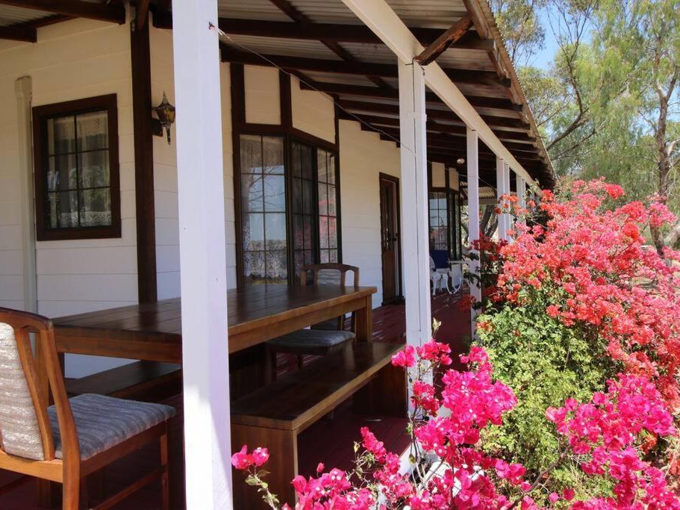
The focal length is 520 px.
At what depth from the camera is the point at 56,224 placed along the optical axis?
4.16 m

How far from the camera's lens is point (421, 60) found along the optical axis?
121 inches

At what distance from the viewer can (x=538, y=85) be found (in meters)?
15.9

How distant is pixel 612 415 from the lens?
4.05 feet

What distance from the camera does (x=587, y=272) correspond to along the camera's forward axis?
10.3ft

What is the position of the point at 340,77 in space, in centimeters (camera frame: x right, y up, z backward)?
(1, 170, -499)

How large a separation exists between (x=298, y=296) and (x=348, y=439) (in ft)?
2.83

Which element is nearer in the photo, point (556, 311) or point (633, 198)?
point (556, 311)

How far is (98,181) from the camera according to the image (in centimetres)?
395

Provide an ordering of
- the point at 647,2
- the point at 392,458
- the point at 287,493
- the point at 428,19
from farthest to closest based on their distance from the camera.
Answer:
the point at 647,2 → the point at 428,19 → the point at 287,493 → the point at 392,458

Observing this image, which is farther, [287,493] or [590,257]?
[590,257]

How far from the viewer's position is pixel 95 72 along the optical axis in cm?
391

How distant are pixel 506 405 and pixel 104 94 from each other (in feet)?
12.2

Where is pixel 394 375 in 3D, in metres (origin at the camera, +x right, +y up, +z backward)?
(0.34, -0.75, -3.27)

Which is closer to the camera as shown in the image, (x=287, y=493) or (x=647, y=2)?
(x=287, y=493)

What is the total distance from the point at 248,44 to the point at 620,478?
409 cm

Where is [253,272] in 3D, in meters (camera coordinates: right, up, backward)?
(-0.80, -0.17, -4.83)

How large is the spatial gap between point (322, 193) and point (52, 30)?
290 cm

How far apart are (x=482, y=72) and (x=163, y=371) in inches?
119

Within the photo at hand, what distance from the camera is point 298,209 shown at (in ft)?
17.2

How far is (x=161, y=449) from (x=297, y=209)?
3466 millimetres

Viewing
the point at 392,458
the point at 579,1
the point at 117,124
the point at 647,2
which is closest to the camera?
the point at 392,458

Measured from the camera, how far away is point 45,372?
202 cm
